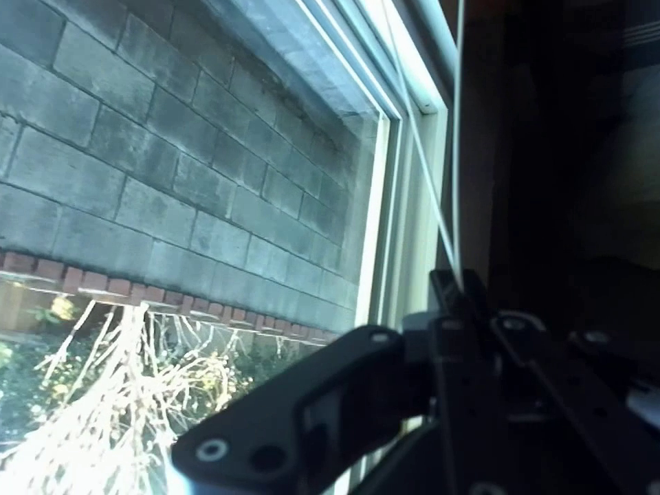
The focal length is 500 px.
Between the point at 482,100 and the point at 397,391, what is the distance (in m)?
0.363

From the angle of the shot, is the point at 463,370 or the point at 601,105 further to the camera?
the point at 601,105

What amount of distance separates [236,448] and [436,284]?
0.085 meters

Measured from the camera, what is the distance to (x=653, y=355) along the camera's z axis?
0.109 metres

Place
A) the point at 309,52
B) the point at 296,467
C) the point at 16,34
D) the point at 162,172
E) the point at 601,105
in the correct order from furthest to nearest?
the point at 162,172 > the point at 16,34 > the point at 601,105 > the point at 309,52 > the point at 296,467

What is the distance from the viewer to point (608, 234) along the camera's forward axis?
1129 mm

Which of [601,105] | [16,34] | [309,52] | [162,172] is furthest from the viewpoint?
[162,172]

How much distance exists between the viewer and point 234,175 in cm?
249.2

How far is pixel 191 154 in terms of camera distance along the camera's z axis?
7.339 feet

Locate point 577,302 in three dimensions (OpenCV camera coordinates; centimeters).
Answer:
(65.0, 14.4, 129.3)

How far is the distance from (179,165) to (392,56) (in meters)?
1.745

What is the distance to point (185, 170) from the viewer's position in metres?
2.208

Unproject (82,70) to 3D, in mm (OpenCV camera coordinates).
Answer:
(-850, -610, 1790)

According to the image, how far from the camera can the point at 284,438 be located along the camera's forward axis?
0.296 ft

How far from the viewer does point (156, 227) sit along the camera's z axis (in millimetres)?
2086

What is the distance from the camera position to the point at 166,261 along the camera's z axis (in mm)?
2133

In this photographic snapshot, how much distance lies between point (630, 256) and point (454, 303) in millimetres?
1278

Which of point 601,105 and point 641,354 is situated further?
point 601,105

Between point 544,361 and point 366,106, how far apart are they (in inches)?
23.81

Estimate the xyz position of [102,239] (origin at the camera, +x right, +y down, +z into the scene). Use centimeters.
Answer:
(-82.3, -2.9, 187.7)

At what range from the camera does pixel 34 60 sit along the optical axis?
1.651 metres

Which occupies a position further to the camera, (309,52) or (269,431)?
(309,52)

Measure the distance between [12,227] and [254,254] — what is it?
118.9 centimetres
